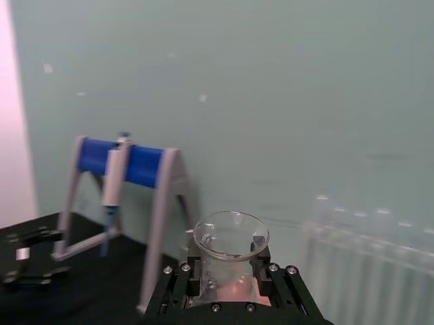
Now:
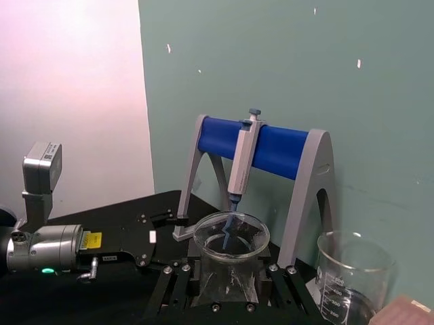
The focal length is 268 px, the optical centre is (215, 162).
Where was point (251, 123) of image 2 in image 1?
[121, 144]
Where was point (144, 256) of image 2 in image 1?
[13, 273]
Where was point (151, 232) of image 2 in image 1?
[20, 250]
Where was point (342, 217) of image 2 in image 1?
[203, 217]
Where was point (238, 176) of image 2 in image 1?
[111, 190]
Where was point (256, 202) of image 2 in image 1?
[139, 214]
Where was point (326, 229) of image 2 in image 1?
[189, 228]
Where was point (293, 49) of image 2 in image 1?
[159, 82]
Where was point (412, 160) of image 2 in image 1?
[240, 169]
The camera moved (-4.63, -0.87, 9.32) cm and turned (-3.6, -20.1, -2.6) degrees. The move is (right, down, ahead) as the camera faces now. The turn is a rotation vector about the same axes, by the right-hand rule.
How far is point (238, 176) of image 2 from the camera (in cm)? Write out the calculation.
Match in image 1: (111, 190)
Lens distortion: small
Corrected for the turn = (111, 190) rotated by (3.6, 20.1, 2.6) degrees = (209, 169)
Parallax in x = 209 - 238 = -29 px
Pixels from centre = 209 - 215 = -6 px
Depth = (focal length × move right - pixels from centre × move ahead) / parallax = (268 × (-4.63) - (-6) × 9.32) / (-29) = (-1240.84 - (-55.92)) / (-29) = -1184.92 / (-29) = 40.9 cm
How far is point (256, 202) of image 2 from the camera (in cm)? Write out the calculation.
Match in image 1: (139, 214)
Lens distortion: small
Corrected for the turn = (139, 214) rotated by (3.6, 20.1, 2.6) degrees = (233, 194)
Parallax in x = 233 - 256 = -23 px
Pixels from centre = 233 - 215 = 18 px
Depth = (focal length × move right - pixels from centre × move ahead) / parallax = (268 × (-4.63) - 18 × 9.32) / (-23) = (-1240.84 - 167.76) / (-23) = -1408.6 / (-23) = 61.2 cm
